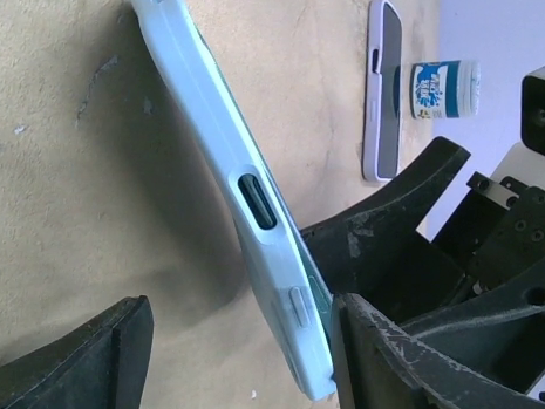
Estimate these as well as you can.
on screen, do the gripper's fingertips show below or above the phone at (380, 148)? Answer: below
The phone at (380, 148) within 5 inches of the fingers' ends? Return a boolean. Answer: false
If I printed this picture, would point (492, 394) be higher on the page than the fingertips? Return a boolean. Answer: false
